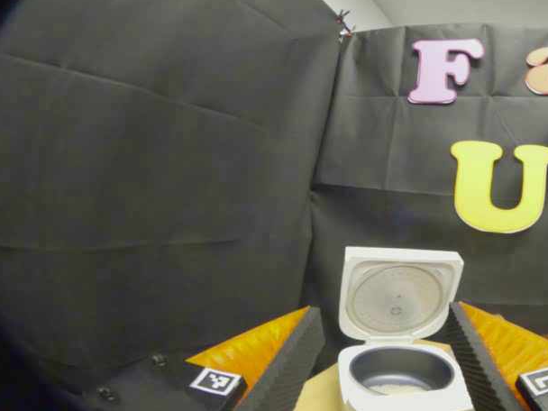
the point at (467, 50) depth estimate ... 32 in.
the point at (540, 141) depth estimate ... 24 in.
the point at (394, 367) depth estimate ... 22 in.
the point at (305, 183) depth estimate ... 45 in.
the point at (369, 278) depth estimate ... 22 in.
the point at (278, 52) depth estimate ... 37 in.
